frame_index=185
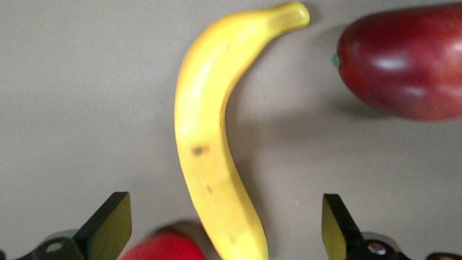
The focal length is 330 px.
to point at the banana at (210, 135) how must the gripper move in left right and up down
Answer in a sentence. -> The in-plane displacement between the gripper axis and the banana at (210, 135) amounts to 0.013 meters to the left and 0.028 meters up.
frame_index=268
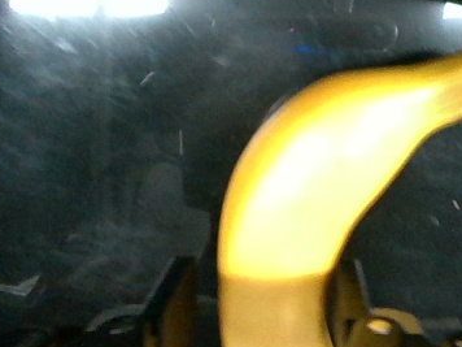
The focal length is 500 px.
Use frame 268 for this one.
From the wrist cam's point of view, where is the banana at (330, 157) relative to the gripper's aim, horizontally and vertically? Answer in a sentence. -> For a straight-on approach to the banana at (330, 157), shift the end effector 0.020 meters to the right and 0.052 meters up.
